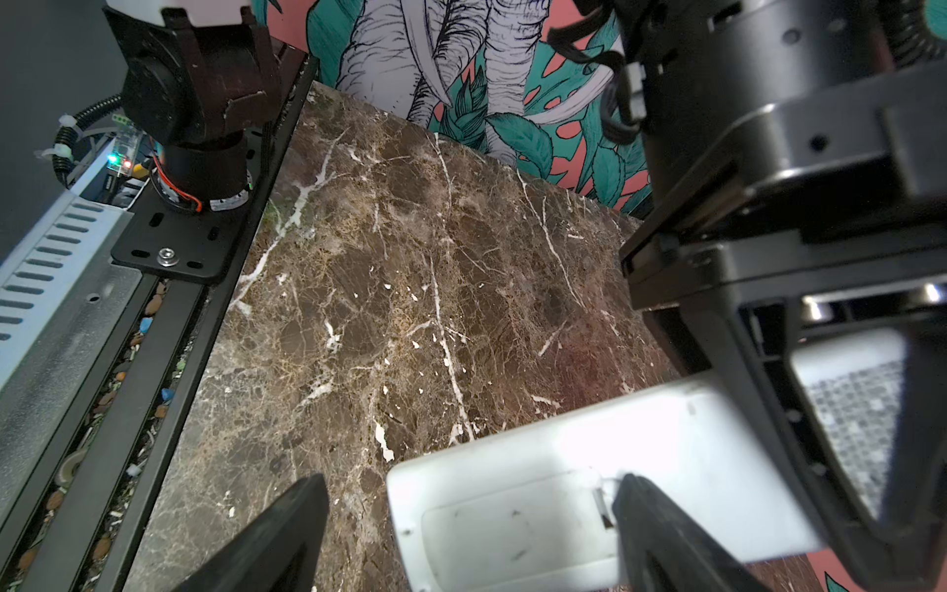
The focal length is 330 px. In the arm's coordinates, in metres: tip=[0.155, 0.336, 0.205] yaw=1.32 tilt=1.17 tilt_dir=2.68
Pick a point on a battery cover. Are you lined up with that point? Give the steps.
Battery cover: pixel (512, 523)
Where the gripper would land if lowered vertically: (436, 508)
Error right in the image ~ 0.020 m
Error up in the image ~ -0.005 m
Image right, in the arm's axes = (cos(yaw), sin(yaw)) = (cos(1.32), sin(1.32)) = (0.248, 0.969)
Image up, in the arm's axes = (-sin(yaw), cos(yaw)) = (-0.969, 0.248)
Move = error right * image right + error up * image up = 0.020 * (0.248, 0.969) + (-0.005) * (-0.969, 0.248) = (0.010, 0.018) m
Target = tip + move = (0.155, 0.336) + (0.010, 0.018) = (0.165, 0.354) m
Length of the move = sqrt(0.010**2 + 0.018**2) = 0.021 m
Lined up (within 0.02 m)? 0.021 >= 0.02, so no
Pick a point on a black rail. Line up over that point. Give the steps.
Black rail: pixel (169, 317)
Where the gripper would land if lowered vertically: (436, 508)
Error right in the image ~ -0.158 m
Error up in the image ~ 0.134 m
Image right, in the arm's axes = (cos(yaw), sin(yaw)) = (cos(1.32), sin(1.32)) = (0.248, 0.969)
Image up, in the arm's axes = (-sin(yaw), cos(yaw)) = (-0.969, 0.248)
Move = error right * image right + error up * image up = -0.158 * (0.248, 0.969) + 0.134 * (-0.969, 0.248) = (-0.169, -0.120) m
Target = tip + move = (0.155, 0.336) + (-0.169, -0.120) = (-0.014, 0.216) m
Length of the move = sqrt((-0.169)**2 + (-0.120)**2) = 0.207 m
Already lined up (within 0.02 m)? 0.207 >= 0.02, so no
